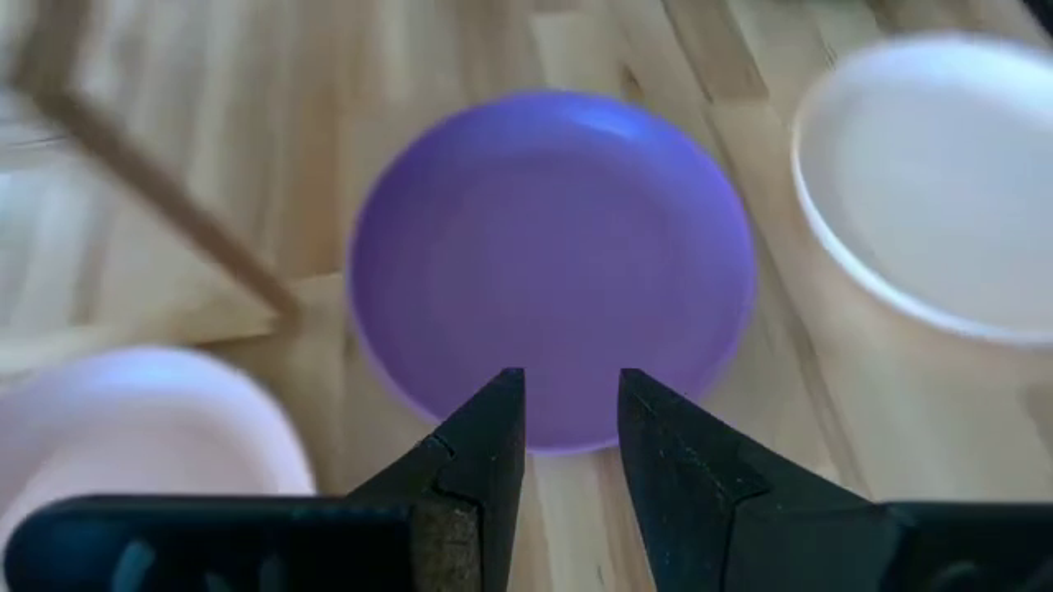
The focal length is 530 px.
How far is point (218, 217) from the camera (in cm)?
30.8
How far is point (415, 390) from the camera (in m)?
0.237
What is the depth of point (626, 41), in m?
0.352
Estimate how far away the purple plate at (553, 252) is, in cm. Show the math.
Physical size ≈ 19.4 cm
Opposite edges: (364, 208), (742, 330)
Size in the image = √((742 − 364)² + (330 − 208)²) = 397 px
Depth = focal length × physical size ÷ size in the image = 530 × 19.4 ÷ 397 = 25.9 cm
